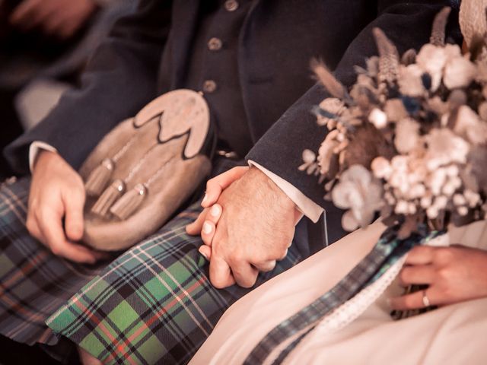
- farther-by the sporran tassel at pixel (100, 178) vs the white shirt cuff at pixel (293, 194): 14 centimetres
- distance from camera to the leather sporran at pixel (145, 169): 85 centimetres
- depth reading for the spot at (224, 89): 87 centimetres
